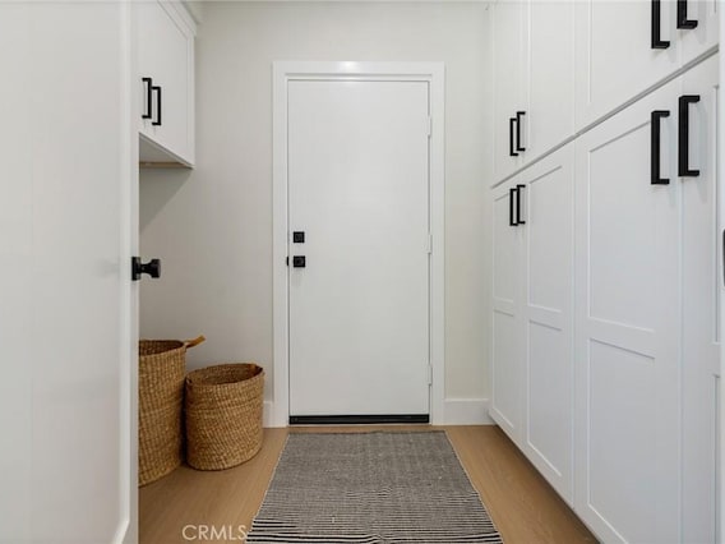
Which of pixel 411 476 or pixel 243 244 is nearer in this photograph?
pixel 411 476

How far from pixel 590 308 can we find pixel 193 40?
7.41ft

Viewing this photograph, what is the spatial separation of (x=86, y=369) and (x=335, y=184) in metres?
1.63

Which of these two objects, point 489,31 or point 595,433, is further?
point 489,31

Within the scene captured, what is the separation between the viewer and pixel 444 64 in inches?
89.0

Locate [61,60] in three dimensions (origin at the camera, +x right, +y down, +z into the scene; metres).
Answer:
(-0.53, -0.37, 0.74)

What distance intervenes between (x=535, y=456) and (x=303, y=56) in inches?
87.7

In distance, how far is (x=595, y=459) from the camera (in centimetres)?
118

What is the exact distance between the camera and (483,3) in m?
2.24

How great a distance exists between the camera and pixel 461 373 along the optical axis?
2279 mm

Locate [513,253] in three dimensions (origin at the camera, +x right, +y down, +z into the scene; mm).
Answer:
(669, -81, 1803)

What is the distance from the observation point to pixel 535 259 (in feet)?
5.14

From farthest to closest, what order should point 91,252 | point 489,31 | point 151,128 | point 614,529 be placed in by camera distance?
point 489,31, point 151,128, point 614,529, point 91,252

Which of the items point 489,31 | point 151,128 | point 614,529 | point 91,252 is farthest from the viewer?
point 489,31

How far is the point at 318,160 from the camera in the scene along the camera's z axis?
225 centimetres

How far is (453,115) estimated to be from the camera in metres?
2.27

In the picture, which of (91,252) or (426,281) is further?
(426,281)

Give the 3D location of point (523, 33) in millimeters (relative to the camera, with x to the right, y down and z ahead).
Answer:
(676, -996, 1706)

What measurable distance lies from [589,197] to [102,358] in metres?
1.33

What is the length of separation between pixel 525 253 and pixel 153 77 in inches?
67.8

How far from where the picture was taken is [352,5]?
7.34ft

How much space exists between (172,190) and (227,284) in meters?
0.58

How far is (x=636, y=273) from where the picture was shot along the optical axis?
3.27 ft
